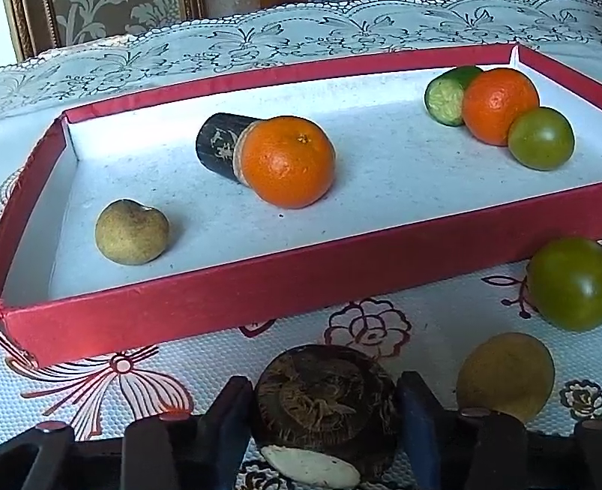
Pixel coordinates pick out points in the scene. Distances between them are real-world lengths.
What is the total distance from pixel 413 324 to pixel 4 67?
0.596 meters

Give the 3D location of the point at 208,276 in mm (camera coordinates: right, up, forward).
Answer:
(-29, -10, 176)

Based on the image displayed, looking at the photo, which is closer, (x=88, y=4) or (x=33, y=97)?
(x=33, y=97)

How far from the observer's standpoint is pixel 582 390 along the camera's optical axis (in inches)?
6.43

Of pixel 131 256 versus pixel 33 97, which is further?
pixel 33 97

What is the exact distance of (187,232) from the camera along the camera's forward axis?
0.837 ft

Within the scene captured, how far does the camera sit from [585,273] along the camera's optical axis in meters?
0.172

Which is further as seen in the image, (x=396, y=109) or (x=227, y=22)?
(x=227, y=22)

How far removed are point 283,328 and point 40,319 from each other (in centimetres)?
8.5

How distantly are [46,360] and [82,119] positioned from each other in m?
0.185

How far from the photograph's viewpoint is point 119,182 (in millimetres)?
302

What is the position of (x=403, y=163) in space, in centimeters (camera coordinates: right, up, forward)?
(5.4, 4.3, 29.0)

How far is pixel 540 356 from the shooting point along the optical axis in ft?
0.498

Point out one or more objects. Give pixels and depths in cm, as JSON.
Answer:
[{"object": "dark brown root chunk", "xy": [327, 409], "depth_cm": 13.5}, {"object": "red tray", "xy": [330, 274], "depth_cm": 19.1}]

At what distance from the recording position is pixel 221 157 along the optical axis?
27.2cm

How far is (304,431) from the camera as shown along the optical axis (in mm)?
133

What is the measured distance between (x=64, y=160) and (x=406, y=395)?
0.257 m

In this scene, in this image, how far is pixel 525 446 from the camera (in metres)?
0.085
